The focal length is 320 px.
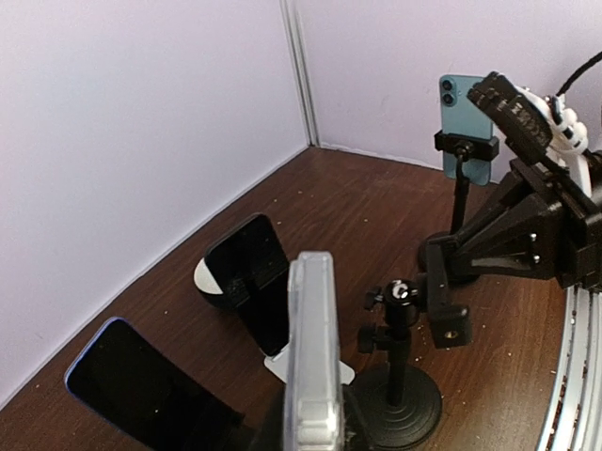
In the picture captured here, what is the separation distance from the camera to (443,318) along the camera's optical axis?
0.545 ft

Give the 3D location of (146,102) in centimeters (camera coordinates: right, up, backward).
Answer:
(-31.8, 25.8, -52.4)

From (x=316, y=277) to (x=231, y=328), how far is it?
1.324ft

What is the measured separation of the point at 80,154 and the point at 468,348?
686 millimetres

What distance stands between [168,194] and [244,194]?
19.1cm

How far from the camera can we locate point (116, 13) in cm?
40.8

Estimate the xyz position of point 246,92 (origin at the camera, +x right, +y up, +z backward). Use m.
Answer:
(-0.153, 0.349, -0.712)

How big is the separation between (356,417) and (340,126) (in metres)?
0.890

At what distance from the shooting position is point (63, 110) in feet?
1.313

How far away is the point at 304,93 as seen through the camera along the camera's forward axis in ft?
2.808

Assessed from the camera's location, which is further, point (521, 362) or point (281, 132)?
point (281, 132)

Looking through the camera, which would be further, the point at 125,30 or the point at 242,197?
the point at 242,197

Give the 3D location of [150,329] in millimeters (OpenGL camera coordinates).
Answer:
(-266, -158, -471)

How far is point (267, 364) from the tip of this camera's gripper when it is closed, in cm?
32.4

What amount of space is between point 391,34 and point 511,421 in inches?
30.33

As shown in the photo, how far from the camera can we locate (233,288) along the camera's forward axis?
273 millimetres

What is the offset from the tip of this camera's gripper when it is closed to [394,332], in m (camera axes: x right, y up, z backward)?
(0.062, -0.019, -0.129)

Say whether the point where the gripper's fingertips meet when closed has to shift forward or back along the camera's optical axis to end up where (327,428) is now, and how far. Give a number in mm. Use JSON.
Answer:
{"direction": "back", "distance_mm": 43}

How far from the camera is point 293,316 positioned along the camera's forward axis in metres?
0.077

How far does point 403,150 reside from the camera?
80.5 centimetres

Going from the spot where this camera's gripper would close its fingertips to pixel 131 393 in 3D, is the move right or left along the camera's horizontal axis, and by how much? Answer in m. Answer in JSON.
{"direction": "left", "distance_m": 0.133}

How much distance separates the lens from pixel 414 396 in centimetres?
31.3

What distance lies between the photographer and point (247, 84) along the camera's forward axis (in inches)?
27.76

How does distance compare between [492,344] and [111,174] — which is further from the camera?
[111,174]

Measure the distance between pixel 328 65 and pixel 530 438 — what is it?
0.893 metres

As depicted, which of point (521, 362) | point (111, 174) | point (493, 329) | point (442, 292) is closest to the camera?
point (442, 292)

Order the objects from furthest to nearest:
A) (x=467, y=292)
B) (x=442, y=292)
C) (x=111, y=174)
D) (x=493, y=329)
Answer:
(x=111, y=174)
(x=467, y=292)
(x=493, y=329)
(x=442, y=292)
